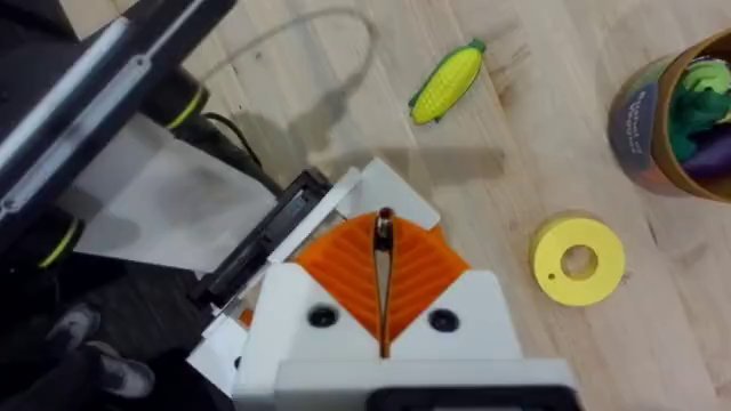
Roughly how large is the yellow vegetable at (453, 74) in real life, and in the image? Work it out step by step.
Real size ≈ 9.3 cm
Edges: (417, 123), (480, 41)
Size in the image = sqrt((480 - 417)^2 + (123 - 41)^2) = 103 px
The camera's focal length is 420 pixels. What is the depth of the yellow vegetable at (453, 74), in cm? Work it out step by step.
Depth = focal length * real size / size in the image = 420 * 9.3 / 103 = 37.9 cm
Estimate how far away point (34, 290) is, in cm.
111.5
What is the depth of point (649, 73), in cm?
35.8
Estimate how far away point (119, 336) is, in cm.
114.2
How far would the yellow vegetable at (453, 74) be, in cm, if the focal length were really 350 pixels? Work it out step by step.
Depth = focal length * real size / size in the image = 350 * 9.3 / 103 = 31.6 cm
